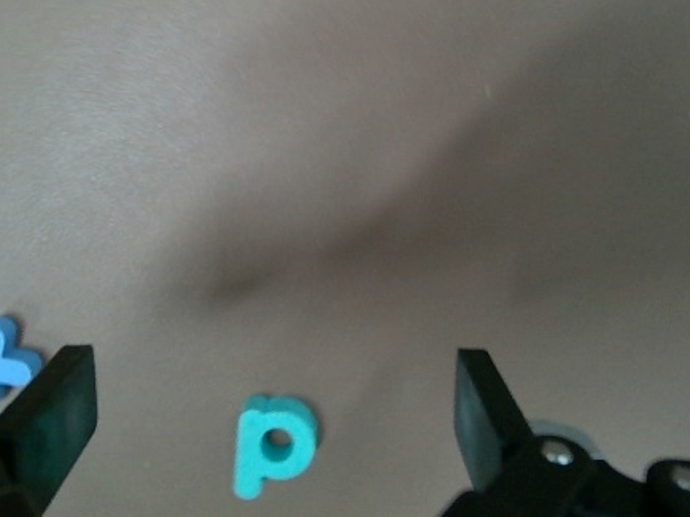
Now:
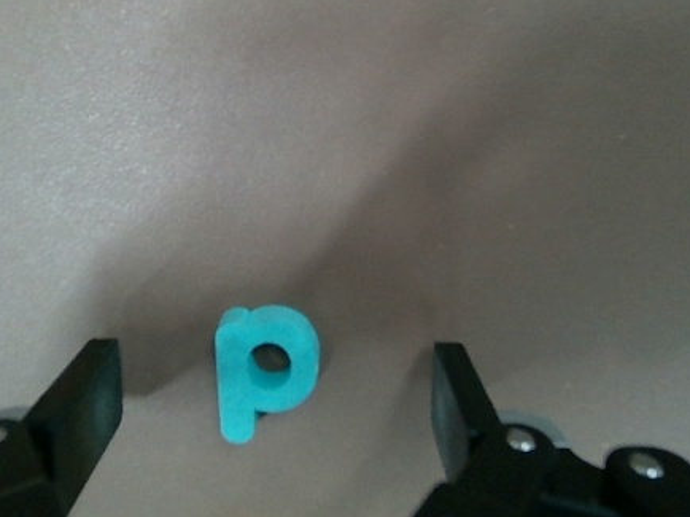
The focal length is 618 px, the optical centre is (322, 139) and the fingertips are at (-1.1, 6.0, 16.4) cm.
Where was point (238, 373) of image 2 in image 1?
[253, 447]
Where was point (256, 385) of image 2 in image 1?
[266, 459]
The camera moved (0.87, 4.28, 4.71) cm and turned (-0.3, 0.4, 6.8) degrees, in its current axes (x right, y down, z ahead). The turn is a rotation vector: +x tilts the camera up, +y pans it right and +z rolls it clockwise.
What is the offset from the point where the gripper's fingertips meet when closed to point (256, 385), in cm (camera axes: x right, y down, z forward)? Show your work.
Match in image 1: (266, 459)
Lens distortion: small
With the camera's turn undone = (266, 459) rotated by (0.3, -0.4, -6.8) degrees = (300, 460)
Disparity in y = 460 - 385 = 75 px
Pixels from centre = 460 - 139 = 321 px
Depth = (focal length × move down - pixels from centre × move ahead) / disparity = (618 × 4.28 - 321 × 4.71) / 75 = (2645.04 - 1511.91) / 75 = 1133.13 / 75 = 15.1 cm
Right of the camera = (x - centre x) × depth / focal length = (256 - 322) × 15.1 / 618 = -1.6 cm
Down from the camera = (y - centre y) × depth / focal length = (385 - 139) × 15.1 / 618 = 6.0 cm
Offset = (right, down, depth) - fingertips = (-1.6, 6.0, 15.1) - (-1.1, 6.0, 16.4) = (-0.5, 0.0, -1.3) cm
Between the fingers? yes
